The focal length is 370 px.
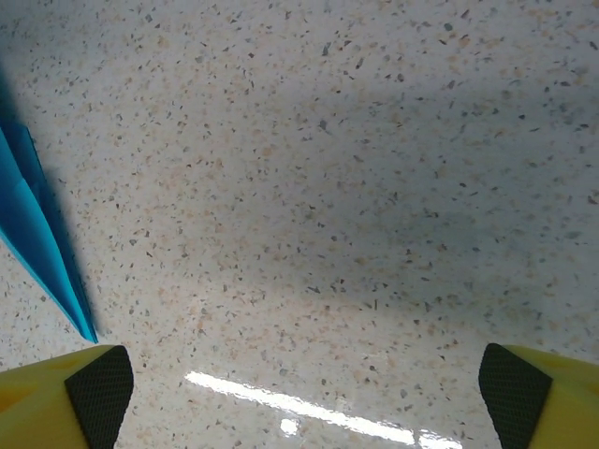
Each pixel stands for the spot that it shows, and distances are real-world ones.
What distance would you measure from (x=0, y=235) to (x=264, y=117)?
0.162 m

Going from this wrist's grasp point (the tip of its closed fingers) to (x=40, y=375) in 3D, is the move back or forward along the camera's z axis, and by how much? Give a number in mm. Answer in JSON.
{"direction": "back", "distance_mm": 21}

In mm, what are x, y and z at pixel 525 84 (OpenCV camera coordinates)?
(79, -51, 128)

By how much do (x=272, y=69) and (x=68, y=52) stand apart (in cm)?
12.7

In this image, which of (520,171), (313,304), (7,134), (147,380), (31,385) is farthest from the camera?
(7,134)

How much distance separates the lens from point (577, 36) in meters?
0.124

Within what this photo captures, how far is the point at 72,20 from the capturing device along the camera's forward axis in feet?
0.660

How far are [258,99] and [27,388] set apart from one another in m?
0.132

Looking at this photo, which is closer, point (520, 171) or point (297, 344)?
point (520, 171)

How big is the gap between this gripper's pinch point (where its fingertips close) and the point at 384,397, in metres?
0.065

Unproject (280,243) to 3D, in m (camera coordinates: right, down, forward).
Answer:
(-0.009, 0.007, 0.157)

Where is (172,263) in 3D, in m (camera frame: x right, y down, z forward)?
(-0.061, 0.017, 0.175)

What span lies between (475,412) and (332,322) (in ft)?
0.198

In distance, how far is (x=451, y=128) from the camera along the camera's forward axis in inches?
5.35

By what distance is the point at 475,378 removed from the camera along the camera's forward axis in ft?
0.430

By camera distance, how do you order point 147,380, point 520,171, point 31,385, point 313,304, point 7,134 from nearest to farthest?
point 31,385, point 520,171, point 313,304, point 147,380, point 7,134

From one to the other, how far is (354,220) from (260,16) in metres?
0.101

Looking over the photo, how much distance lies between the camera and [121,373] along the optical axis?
3.47 inches

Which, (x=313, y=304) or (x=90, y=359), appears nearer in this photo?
(x=90, y=359)

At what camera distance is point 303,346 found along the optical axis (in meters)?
0.153

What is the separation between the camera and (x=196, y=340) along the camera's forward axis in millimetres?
170

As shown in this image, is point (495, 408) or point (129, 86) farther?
point (129, 86)

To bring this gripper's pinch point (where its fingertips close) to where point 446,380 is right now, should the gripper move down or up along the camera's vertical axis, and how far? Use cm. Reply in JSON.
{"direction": "down", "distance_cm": 2.1}

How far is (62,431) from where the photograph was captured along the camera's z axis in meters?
0.068

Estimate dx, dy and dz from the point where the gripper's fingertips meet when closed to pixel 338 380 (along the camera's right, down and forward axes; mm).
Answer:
(14, 27, 54)

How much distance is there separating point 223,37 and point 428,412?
18.1cm

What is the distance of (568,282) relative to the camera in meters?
0.122
